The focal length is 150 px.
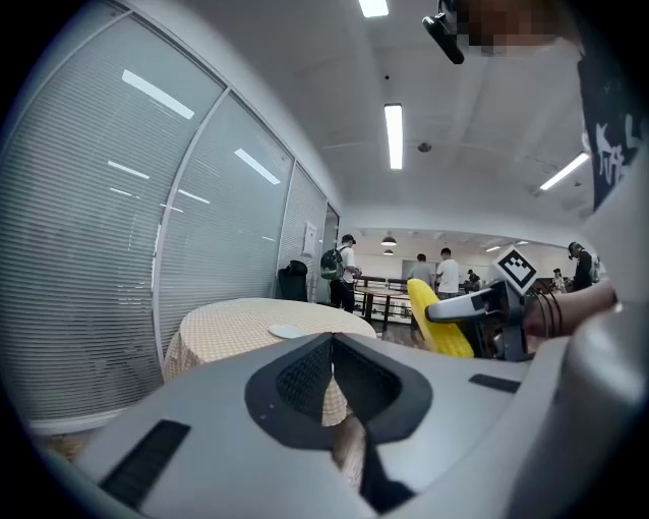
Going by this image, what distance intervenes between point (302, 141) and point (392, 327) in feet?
11.374

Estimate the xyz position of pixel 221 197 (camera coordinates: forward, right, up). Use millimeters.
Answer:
(936, -737, 439)

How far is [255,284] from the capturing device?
1335 millimetres

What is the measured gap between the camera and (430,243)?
4163mm

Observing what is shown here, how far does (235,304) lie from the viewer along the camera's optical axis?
2.980 ft

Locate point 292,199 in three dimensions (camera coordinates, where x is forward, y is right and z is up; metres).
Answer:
(1.744, -0.382, 0.710)

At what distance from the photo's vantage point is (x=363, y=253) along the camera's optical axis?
496.4 cm

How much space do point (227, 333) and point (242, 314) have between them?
0.819 ft

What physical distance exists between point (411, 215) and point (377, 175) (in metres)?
1.223

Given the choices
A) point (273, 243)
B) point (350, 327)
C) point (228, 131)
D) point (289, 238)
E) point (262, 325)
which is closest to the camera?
point (262, 325)

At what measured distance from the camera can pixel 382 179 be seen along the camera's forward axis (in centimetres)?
322.1

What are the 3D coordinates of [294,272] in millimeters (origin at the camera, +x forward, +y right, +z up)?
(1614, -319, -136)

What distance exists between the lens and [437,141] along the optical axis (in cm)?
194.8

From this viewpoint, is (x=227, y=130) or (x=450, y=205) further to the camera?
(x=450, y=205)

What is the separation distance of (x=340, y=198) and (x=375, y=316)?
9.075 ft

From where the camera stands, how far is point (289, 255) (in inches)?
70.48

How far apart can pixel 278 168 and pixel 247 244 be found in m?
0.881

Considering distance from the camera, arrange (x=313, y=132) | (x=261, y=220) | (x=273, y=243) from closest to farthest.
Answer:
(x=261, y=220), (x=273, y=243), (x=313, y=132)

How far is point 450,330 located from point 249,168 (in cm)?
152.2

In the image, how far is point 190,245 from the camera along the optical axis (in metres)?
0.782

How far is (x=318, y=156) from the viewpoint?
7.326 ft

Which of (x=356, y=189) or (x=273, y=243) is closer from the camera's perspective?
(x=273, y=243)

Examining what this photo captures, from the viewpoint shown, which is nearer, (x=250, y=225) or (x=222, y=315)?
(x=222, y=315)
